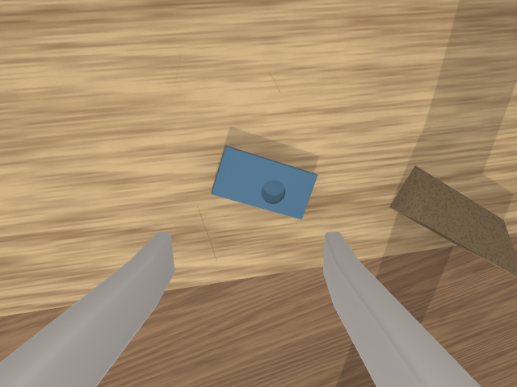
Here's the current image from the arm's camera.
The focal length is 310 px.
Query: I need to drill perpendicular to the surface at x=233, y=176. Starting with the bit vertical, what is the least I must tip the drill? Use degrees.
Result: about 0°
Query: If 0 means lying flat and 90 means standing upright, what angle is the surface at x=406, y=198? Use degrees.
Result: about 90°
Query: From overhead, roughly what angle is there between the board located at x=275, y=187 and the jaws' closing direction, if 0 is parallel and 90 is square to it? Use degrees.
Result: about 19°
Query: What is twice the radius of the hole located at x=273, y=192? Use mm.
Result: about 20 millimeters
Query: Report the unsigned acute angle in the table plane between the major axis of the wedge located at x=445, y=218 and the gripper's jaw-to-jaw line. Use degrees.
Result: about 30°
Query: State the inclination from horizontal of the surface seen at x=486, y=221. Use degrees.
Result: about 48°
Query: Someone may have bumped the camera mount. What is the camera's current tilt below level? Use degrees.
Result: about 75°
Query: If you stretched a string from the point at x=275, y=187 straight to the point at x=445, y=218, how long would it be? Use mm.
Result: about 143 millimeters
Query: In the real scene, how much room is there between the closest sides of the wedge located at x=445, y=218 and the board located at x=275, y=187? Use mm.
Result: about 80 millimeters
